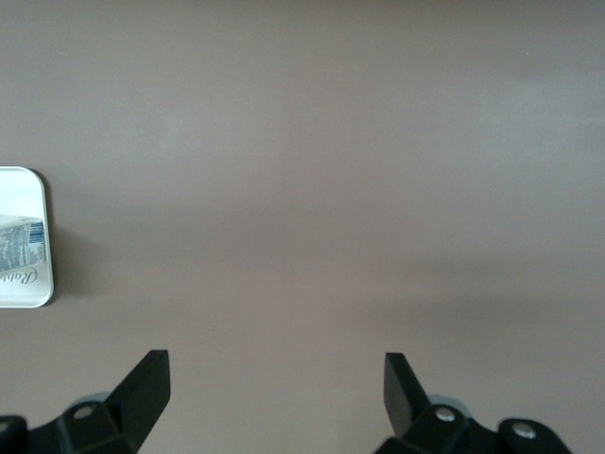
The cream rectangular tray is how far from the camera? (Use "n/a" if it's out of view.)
55.2 centimetres
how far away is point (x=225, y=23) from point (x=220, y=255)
34.2 centimetres
